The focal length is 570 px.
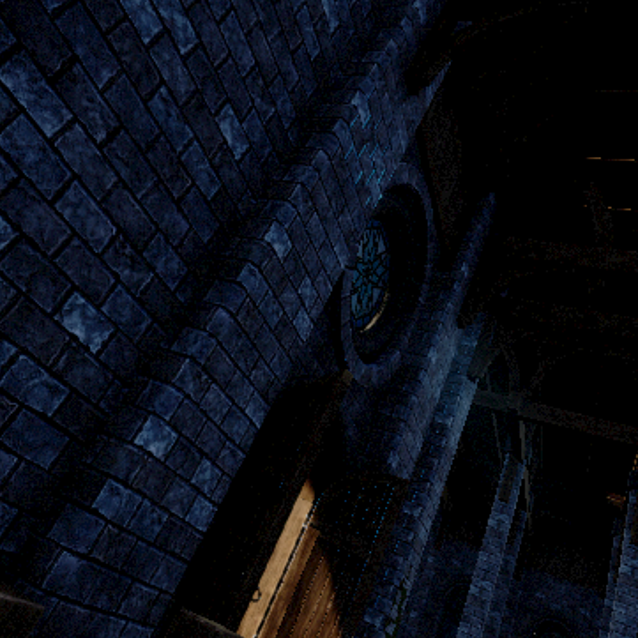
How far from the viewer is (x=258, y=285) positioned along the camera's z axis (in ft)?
12.3

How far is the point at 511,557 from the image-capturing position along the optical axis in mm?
17428

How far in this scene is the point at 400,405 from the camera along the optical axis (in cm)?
709

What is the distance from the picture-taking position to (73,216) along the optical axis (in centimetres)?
281

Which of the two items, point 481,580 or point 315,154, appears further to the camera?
point 481,580

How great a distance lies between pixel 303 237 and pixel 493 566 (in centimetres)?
1250

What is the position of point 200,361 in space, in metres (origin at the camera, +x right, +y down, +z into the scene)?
(-0.69, 0.24, 3.40)

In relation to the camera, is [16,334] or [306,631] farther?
[306,631]

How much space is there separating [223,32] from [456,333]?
584 cm

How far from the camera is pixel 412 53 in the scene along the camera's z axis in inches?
202

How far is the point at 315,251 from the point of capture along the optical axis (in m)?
4.30

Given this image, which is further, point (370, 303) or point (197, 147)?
point (370, 303)

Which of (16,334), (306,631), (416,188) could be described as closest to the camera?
(16,334)

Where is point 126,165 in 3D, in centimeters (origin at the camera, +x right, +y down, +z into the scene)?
(-101, -83, 301)

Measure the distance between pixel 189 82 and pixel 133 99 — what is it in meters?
0.44

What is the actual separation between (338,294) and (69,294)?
291 cm

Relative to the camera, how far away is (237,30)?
3.51 meters

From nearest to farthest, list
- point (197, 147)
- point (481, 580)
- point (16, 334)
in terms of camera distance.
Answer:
point (16, 334) < point (197, 147) < point (481, 580)

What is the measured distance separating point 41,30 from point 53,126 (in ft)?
1.33

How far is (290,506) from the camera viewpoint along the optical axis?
4057mm

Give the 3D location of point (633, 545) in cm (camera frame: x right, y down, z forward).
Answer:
(735, 521, 1313)

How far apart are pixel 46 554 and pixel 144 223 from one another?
1.74 m

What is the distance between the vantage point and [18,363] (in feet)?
8.96
